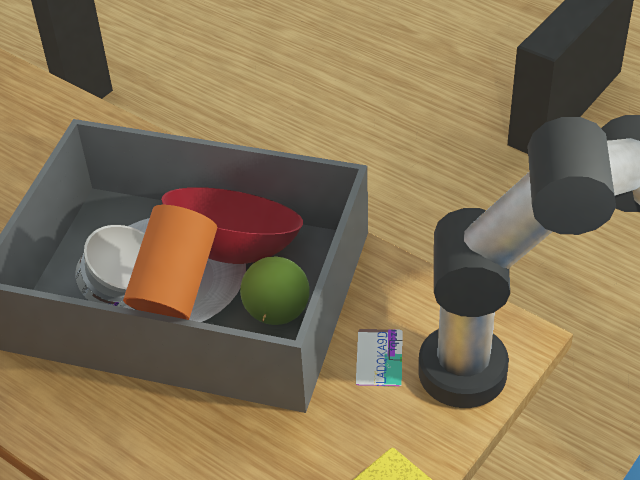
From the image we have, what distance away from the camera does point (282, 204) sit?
5.168 feet

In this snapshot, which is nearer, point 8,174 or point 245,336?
point 245,336

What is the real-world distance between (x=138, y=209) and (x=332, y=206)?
0.272 metres

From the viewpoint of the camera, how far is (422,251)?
2518mm

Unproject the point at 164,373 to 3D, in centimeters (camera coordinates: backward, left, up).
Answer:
(-140.4, 18.3, -15.7)

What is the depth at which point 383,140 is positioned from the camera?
9.076 feet

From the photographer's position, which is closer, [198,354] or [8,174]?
[198,354]

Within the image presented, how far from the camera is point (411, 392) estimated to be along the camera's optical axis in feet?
4.586

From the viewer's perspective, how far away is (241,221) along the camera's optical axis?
1.564m

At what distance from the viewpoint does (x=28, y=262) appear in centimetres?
150.3

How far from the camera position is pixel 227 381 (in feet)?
4.530

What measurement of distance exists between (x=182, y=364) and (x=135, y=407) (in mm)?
79

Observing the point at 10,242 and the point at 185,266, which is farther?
the point at 10,242

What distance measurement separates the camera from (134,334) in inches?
53.70

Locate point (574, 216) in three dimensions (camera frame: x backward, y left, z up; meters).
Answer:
(-1.154, -0.246, 0.023)

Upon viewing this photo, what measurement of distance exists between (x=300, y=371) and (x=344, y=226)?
194 millimetres

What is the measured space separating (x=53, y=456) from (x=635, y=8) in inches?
87.57

